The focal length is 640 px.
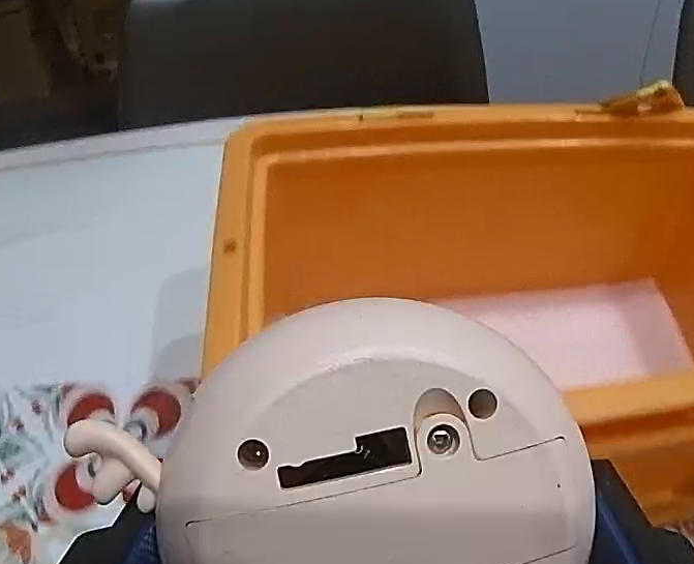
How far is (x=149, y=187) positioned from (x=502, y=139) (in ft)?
1.07

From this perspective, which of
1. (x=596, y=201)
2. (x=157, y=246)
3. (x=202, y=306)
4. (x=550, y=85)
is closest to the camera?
(x=596, y=201)

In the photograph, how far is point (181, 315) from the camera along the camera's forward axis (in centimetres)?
42.9

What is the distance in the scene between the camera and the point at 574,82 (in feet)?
3.34

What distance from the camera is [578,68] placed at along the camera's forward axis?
99.9 centimetres

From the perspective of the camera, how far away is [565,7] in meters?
0.92

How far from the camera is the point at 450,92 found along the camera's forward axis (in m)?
0.65

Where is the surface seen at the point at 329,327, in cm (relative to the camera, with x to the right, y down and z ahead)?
(-0.3, 0.6, 9.0)

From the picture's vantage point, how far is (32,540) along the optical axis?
31.4cm

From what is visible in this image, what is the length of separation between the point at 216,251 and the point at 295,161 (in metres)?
0.09

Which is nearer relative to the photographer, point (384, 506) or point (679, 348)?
point (384, 506)

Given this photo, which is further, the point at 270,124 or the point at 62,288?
the point at 62,288

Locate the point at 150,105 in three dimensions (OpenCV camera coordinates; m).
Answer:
(-0.204, -0.183, 0.619)

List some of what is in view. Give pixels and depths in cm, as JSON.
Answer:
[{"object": "round pink toy", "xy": [373, 524], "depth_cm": 8.2}, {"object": "bench", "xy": [58, 244], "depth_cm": 48.6}, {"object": "orange bin", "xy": [523, 275], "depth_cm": 39.9}]

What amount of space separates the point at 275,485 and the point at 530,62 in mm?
1030

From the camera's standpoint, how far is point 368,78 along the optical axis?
636mm

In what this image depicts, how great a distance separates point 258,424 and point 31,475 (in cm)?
33.2

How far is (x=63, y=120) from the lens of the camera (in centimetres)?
111.0
